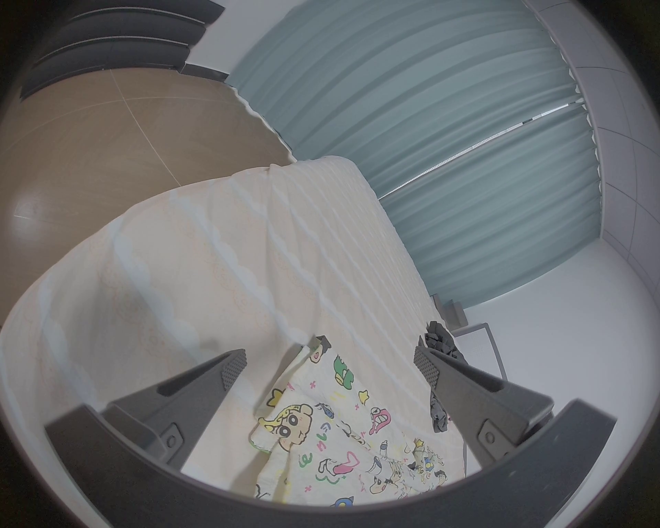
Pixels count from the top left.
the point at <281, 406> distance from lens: 11.7 centimetres
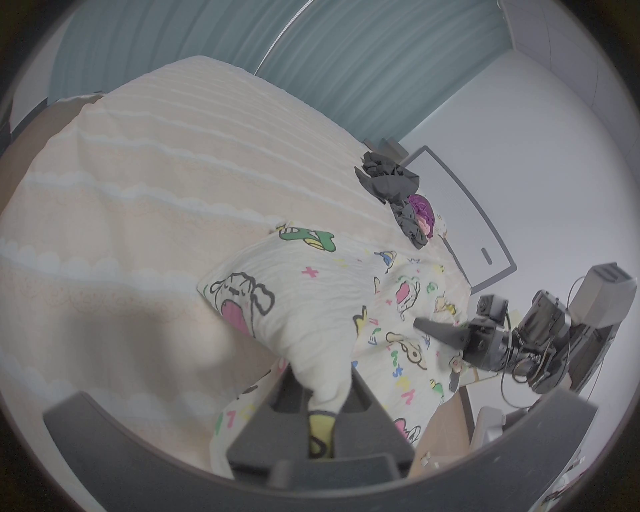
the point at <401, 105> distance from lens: 127.5 centimetres
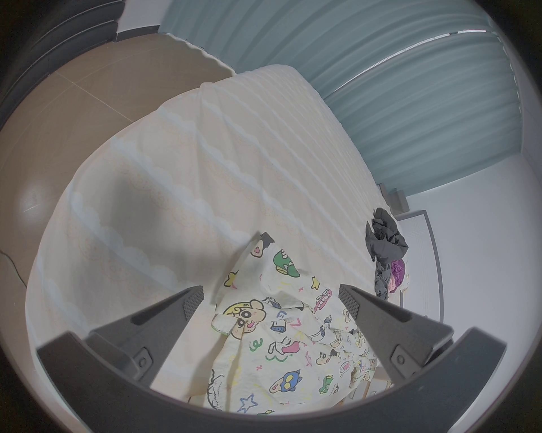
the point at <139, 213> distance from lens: 10.7 centimetres
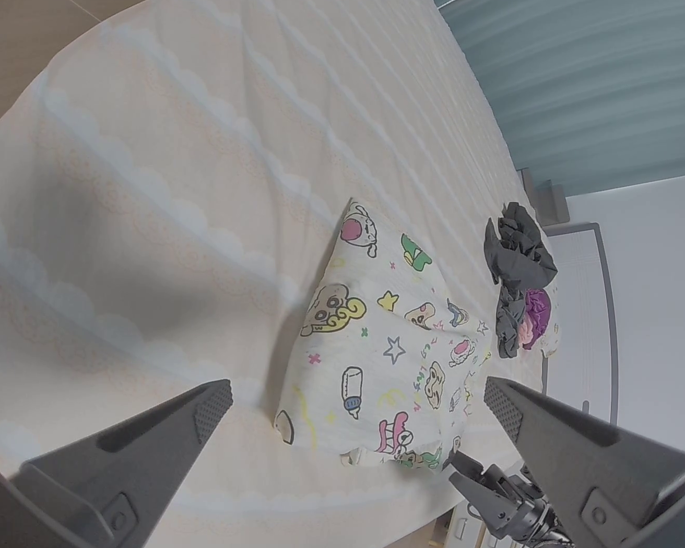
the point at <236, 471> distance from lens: 14.8 centimetres
